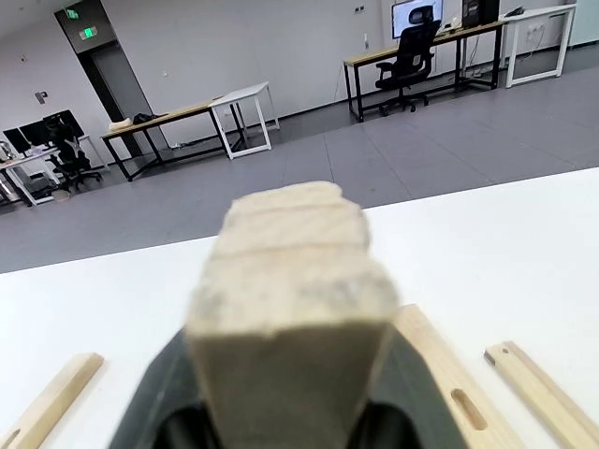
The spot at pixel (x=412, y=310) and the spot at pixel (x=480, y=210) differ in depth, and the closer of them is the spot at pixel (x=412, y=310).
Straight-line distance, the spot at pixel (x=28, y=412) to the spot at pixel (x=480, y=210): 53.0 cm.
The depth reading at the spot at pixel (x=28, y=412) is 26.3 cm.
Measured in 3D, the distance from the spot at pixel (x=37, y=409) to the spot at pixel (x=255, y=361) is 34.9 cm.
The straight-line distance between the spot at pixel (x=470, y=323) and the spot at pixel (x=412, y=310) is 4.6 cm.
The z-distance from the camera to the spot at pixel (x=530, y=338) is 21.6 cm.
